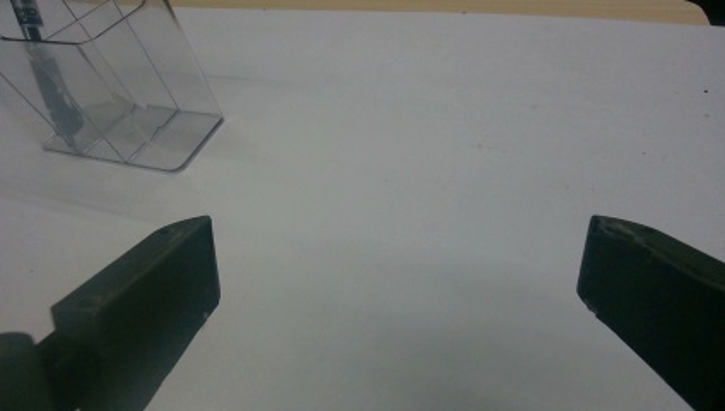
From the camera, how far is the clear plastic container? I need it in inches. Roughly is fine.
The image puts the clear plastic container at a depth of 8 inches.

